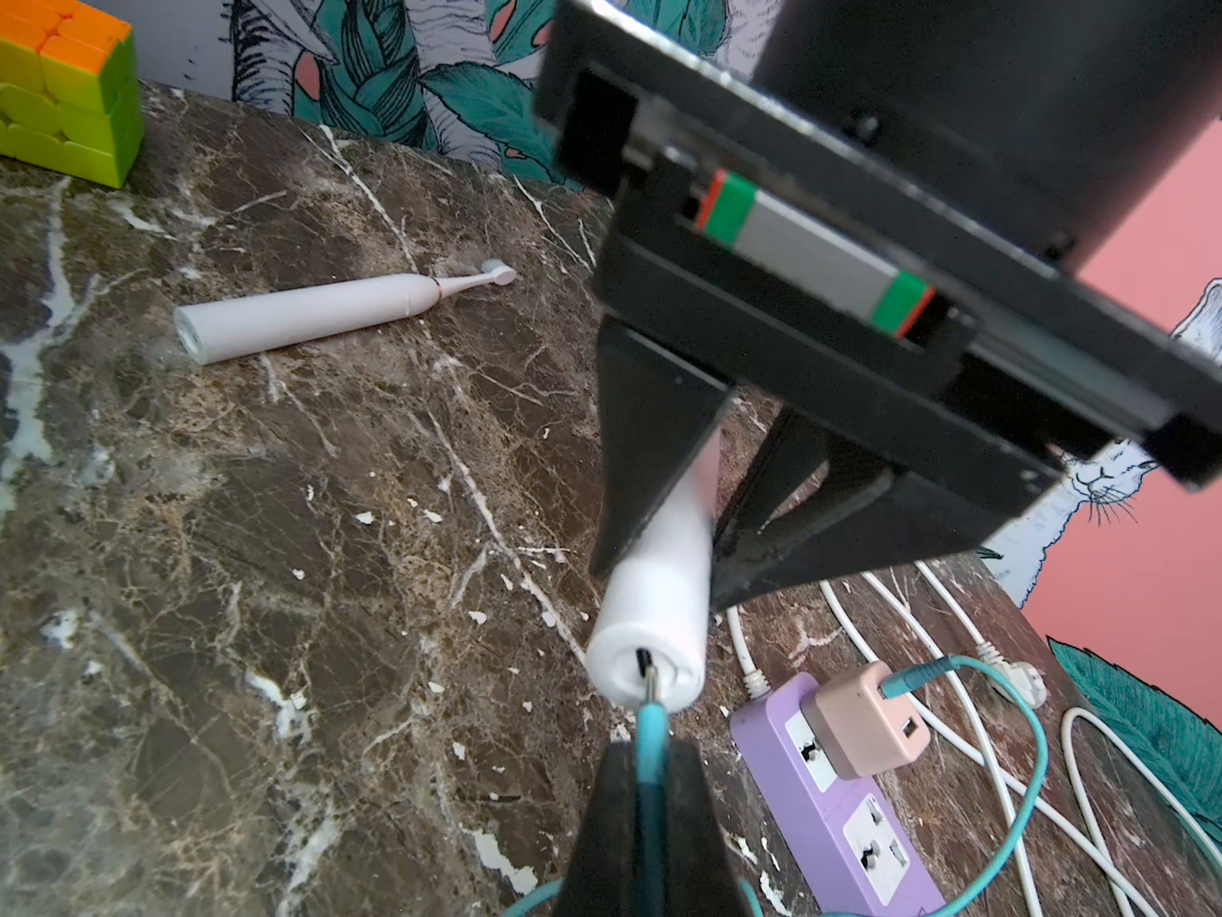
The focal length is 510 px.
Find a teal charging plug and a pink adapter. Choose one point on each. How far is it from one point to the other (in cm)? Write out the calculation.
Teal charging plug: pixel (651, 727), depth ≈ 9.0 cm
Pink adapter: pixel (864, 727), depth ≈ 24.7 cm
Gap in the image plane ≈ 12.8 cm
Depth gap = 24.7 − 9.0 = 15.7 cm
Total distance = √(gap in the image plane² + depth gap²) = √(12.8² + 15.7²) = 20.3 cm
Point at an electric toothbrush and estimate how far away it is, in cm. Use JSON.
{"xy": [651, 643], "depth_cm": 10.1}
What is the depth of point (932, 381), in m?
0.065
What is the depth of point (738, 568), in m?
0.116
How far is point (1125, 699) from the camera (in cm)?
53.3
